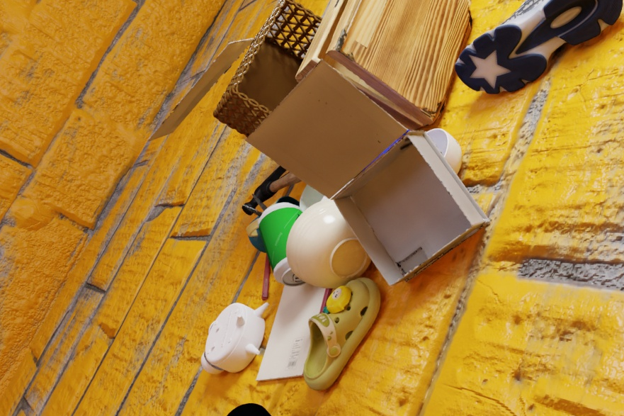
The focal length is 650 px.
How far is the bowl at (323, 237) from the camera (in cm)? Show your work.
Opposite edges: (301, 213), (345, 284)
True span across the line of sight ~ 13.3 cm
Span in pixels = sqrt((345 - 301)**2 + (284 - 213)**2) = 84 px
Depth = focal length * true span / span in pixels = 650 * 13.3 / 84 = 102.9 cm
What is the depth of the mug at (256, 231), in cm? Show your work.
Opposite edges: (298, 201), (257, 250)
True span across the line of sight ~ 13.0 cm
Span in pixels = sqrt((298 - 257)**2 + (250 - 201)**2) = 64 px
Depth = focal length * true span / span in pixels = 650 * 13.0 / 64 = 132.0 cm
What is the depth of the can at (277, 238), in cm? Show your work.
Opposite edges: (282, 201), (283, 284)
True span across the line of sight ~ 14.9 cm
Span in pixels = sqrt((283 - 282)**2 + (284 - 201)**2) = 83 px
Depth = focal length * true span / span in pixels = 650 * 14.9 / 83 = 116.7 cm
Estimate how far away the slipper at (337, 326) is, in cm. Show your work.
Opposite edges: (372, 280), (305, 381)
True span across the line of sight ~ 18.7 cm
Span in pixels = sqrt((372 - 305)**2 + (381 - 280)**2) = 121 px
Depth = focal length * true span / span in pixels = 650 * 18.7 / 121 = 100.5 cm
